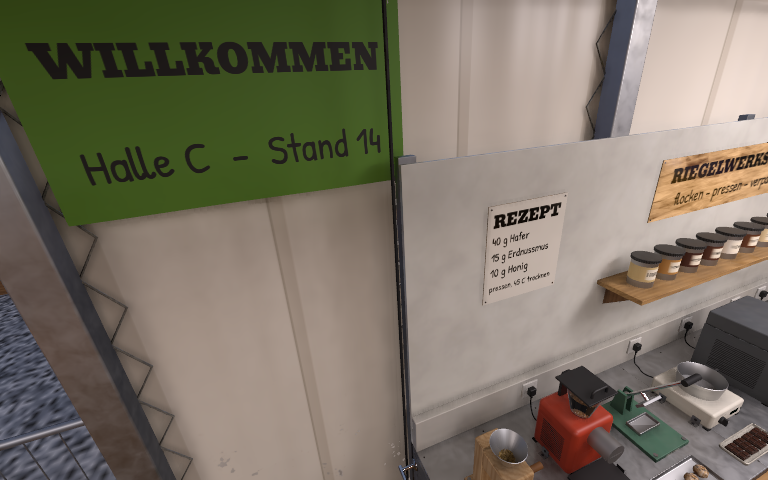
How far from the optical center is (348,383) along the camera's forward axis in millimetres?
1360

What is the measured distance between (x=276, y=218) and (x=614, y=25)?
141.9 cm

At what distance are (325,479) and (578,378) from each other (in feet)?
3.939

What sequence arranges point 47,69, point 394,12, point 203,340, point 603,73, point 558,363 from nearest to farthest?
point 47,69
point 394,12
point 203,340
point 603,73
point 558,363

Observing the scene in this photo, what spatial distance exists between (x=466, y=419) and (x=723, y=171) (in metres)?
1.684

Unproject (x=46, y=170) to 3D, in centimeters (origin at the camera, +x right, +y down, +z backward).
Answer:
(-77.4, -15.9, -74.5)

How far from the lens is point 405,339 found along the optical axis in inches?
48.24

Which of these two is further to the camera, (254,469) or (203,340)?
(254,469)

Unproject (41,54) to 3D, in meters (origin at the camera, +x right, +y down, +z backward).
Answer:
(-0.718, -0.389, -0.681)

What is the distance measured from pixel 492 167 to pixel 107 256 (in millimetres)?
1169

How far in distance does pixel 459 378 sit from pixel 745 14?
6.776ft

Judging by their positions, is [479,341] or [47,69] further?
[479,341]

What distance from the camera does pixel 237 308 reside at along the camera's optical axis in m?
1.079

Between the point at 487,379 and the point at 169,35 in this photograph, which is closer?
the point at 169,35

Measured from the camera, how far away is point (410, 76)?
103.6cm

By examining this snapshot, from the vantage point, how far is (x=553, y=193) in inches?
47.63

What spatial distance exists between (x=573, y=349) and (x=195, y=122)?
182.5 cm

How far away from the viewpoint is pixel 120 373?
0.975 metres

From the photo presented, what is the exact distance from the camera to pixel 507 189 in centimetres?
112.6

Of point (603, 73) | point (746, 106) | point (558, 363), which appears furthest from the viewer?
point (746, 106)

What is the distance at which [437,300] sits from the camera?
118.2 cm

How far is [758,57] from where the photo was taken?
1.596m

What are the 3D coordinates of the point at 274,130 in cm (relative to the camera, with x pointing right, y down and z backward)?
(-29.8, -29.8, -88.3)
